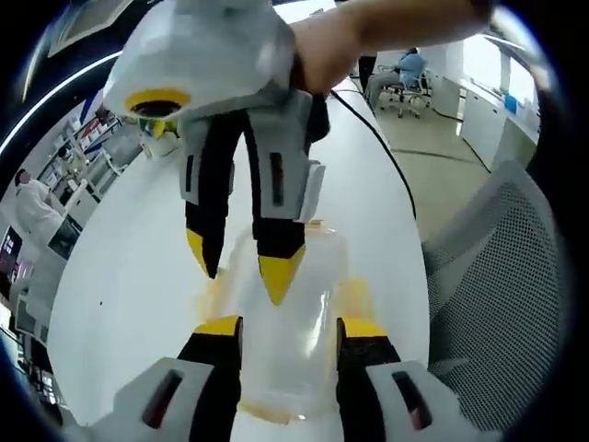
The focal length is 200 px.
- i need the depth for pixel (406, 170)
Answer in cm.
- 148.6 cm
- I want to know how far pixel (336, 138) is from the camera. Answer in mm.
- 426 mm
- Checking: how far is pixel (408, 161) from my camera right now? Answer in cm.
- 155.9 cm
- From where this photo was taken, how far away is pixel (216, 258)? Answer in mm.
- 151 mm
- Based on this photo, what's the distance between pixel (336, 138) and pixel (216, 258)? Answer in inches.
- 15.8 in
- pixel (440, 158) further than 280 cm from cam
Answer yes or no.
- no
